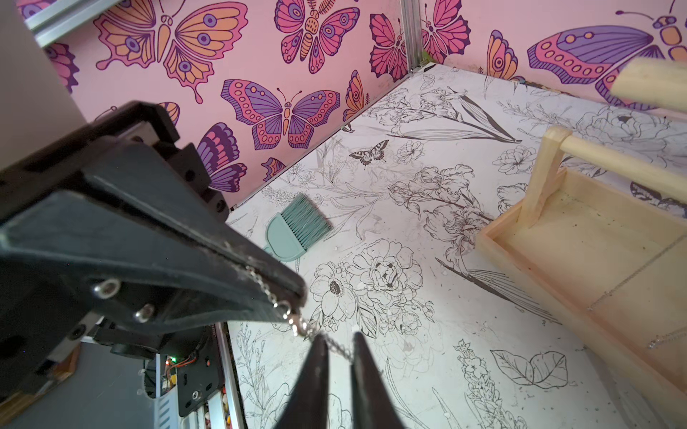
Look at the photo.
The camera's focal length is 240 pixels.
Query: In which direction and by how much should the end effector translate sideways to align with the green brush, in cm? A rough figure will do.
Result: left by 8
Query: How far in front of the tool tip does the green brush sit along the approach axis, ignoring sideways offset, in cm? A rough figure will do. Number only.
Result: 35
